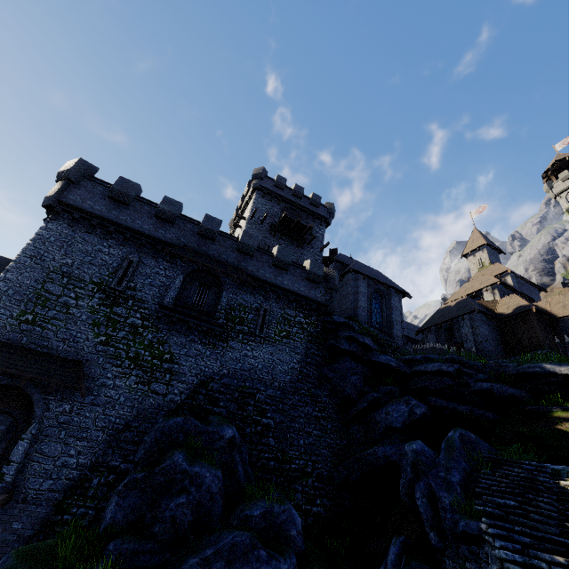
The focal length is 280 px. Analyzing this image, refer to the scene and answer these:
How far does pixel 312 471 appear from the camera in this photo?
1636cm

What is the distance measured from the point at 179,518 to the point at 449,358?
728 inches

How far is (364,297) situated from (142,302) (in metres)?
17.7

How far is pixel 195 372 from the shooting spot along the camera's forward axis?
16.9 metres

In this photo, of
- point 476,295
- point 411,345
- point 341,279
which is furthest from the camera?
point 411,345

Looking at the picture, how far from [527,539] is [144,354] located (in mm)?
16967

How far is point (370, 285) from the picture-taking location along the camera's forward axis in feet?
87.6

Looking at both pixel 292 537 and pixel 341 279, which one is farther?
pixel 341 279

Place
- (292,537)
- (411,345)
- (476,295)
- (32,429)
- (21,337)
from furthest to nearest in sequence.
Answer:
(411,345), (476,295), (21,337), (32,429), (292,537)

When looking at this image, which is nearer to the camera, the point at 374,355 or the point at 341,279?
the point at 374,355

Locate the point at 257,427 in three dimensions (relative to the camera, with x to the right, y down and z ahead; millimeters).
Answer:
(-1562, 8221, 16391)

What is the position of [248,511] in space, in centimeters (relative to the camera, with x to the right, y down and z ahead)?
(-146, 923, 1155)

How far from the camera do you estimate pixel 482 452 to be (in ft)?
46.0

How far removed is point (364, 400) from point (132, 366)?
1439 centimetres

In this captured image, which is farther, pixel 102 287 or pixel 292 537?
pixel 102 287

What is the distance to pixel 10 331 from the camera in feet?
45.9

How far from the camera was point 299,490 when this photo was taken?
1548 cm

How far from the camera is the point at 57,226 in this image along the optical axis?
55.9 ft

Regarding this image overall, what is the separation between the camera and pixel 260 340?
64.1 feet

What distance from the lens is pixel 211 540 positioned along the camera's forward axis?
10.1 meters

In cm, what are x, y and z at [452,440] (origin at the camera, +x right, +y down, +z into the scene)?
(815, 758, 1383)

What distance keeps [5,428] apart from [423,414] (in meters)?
24.8

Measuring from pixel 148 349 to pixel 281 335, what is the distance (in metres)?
8.64
